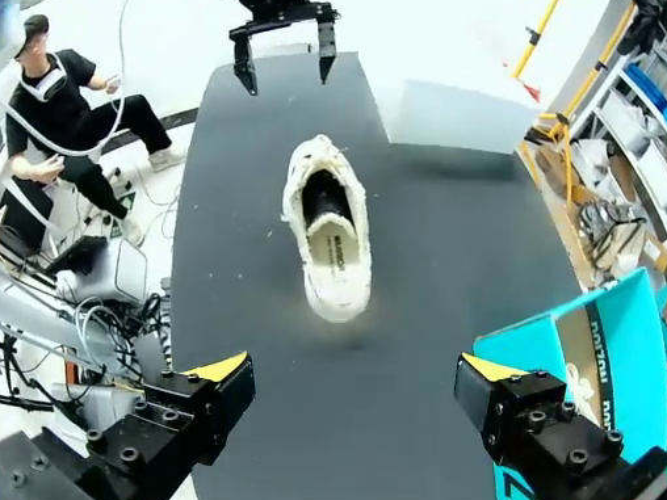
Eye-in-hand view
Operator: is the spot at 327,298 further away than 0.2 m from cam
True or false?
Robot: True.
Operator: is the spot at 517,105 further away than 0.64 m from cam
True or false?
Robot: False.
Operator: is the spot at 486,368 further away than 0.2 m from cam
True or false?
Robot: False.
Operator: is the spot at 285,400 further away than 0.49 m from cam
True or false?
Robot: False.
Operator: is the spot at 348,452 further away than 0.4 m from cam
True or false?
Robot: False.
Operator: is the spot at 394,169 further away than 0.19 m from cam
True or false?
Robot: True.
